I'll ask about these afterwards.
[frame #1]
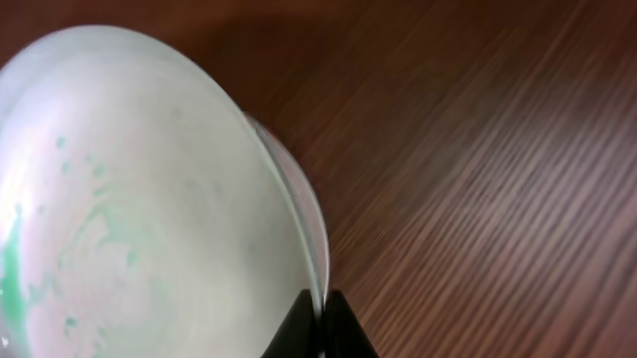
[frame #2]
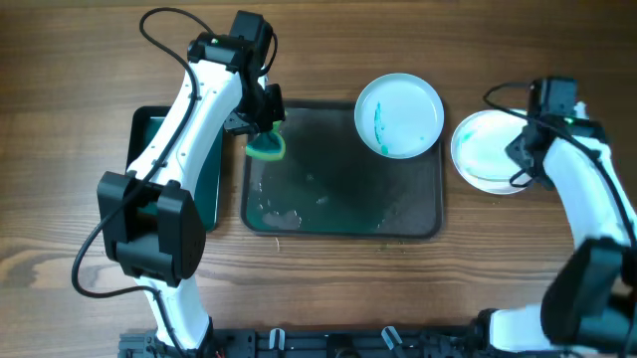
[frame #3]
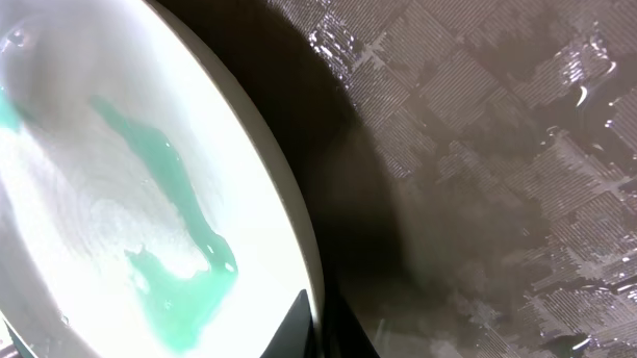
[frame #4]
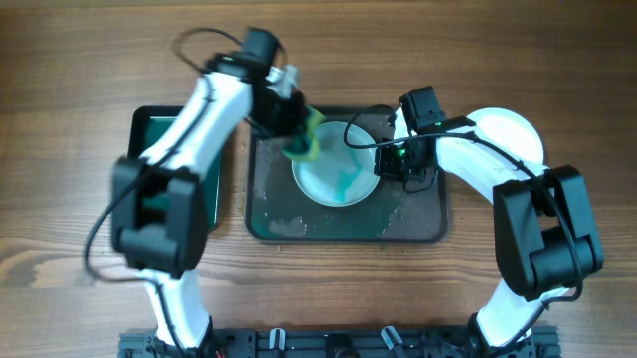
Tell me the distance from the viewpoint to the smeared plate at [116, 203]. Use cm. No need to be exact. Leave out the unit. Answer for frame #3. 13
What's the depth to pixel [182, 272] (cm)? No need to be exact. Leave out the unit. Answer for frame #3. 12
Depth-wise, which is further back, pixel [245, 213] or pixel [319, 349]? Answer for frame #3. pixel [245, 213]
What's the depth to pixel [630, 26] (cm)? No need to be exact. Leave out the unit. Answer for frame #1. 19
